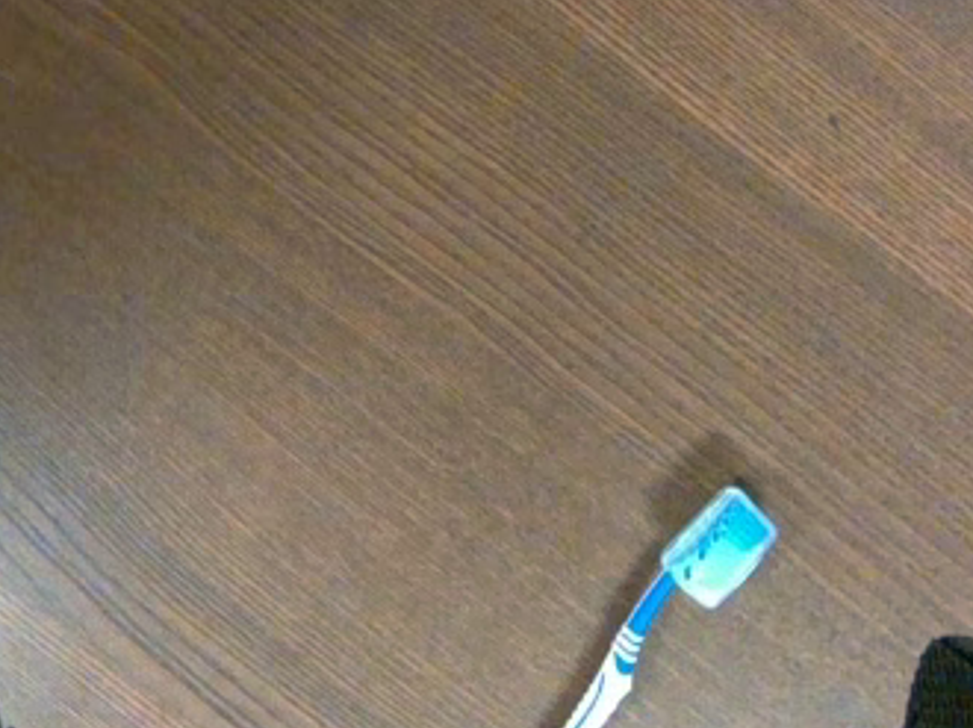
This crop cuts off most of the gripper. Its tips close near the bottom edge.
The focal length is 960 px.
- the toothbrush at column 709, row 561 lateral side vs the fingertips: right
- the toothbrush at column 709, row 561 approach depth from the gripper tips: 18.6 centimeters
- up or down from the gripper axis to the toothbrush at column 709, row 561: down
